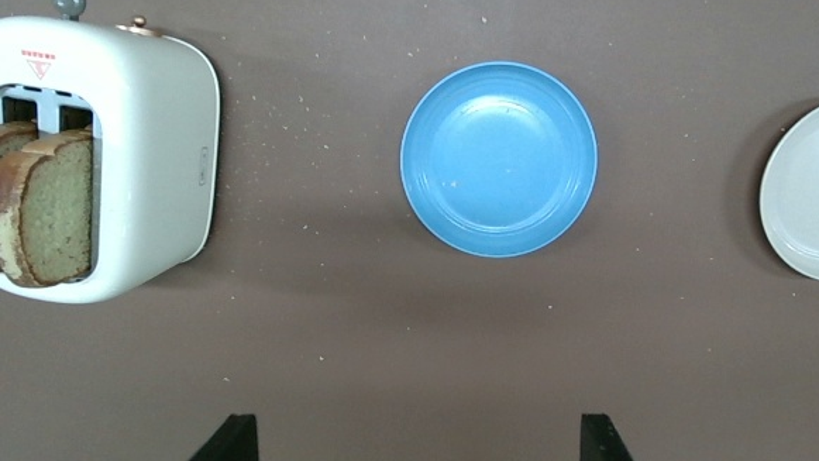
Relative to where the gripper currently aims, the blue plate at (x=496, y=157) lies two inches to the right and four inches up.
Depth-wise, along the approach, the blue plate lies in front of the fingers by sixteen inches.
